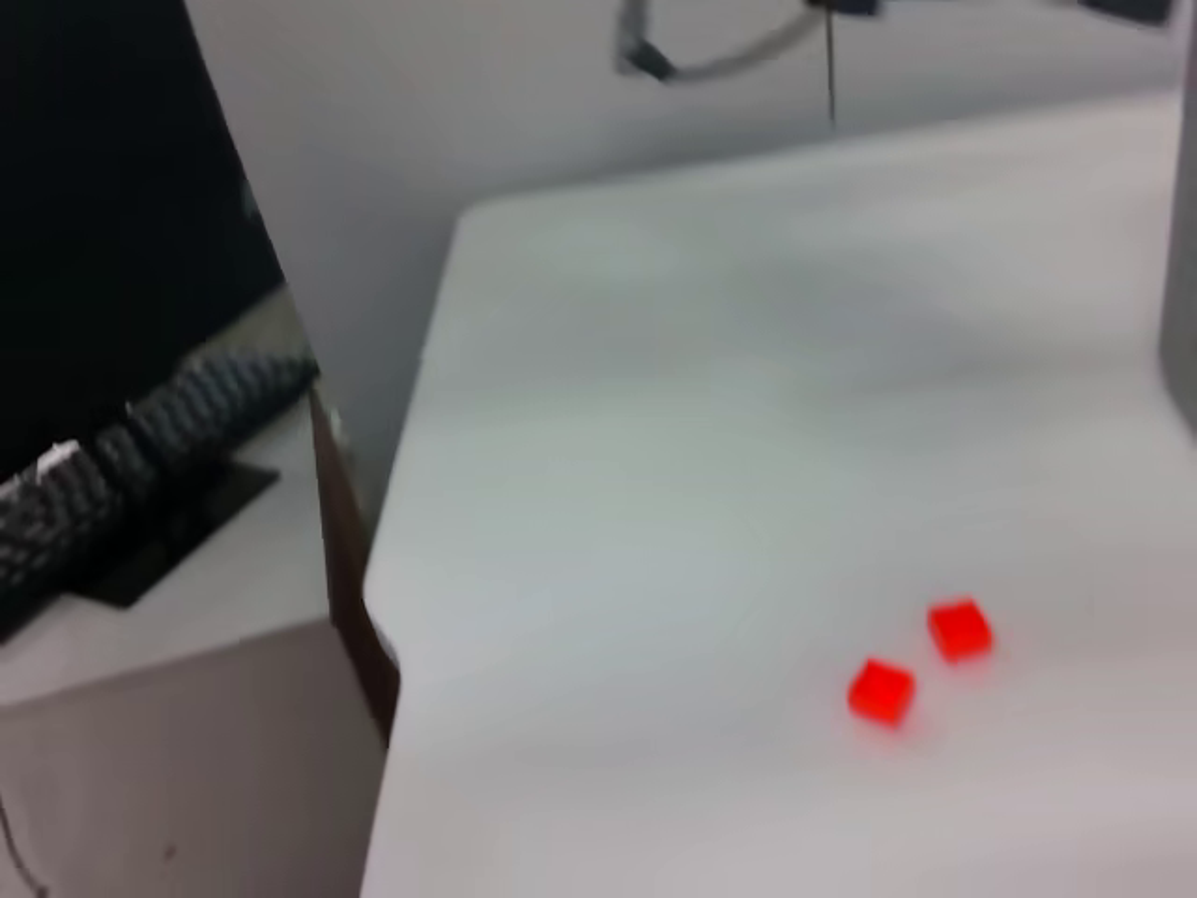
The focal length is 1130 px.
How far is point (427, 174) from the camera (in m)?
0.810
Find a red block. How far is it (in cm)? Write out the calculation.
Position in the image: (879, 691)
Edge pixels: (852, 683), (909, 702)
Apparent size = sqrt((909 - 852)**2 + (702 - 683)**2) = 60 px
Physical size ~ 1.8 cm
Depth = focal length * physical size / apparent size = 1130 * 1.8 / 60 = 33.9 cm
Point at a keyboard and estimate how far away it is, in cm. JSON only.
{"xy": [171, 431], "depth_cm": 95.4}
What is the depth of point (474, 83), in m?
0.773
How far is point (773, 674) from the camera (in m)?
0.380
